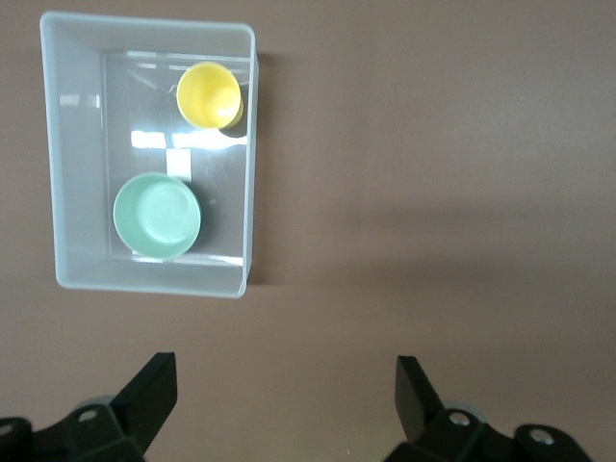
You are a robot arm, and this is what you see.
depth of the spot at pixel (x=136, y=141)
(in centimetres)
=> The depth is 53.6 cm.
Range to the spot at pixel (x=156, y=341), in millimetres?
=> Looks like 587 mm.
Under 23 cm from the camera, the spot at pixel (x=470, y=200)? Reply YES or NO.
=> NO
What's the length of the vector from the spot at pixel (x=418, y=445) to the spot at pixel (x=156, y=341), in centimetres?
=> I get 57.9 cm.
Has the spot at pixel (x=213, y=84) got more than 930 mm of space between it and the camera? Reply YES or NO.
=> NO
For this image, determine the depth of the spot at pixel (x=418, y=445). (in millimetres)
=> 89 mm, roughly.
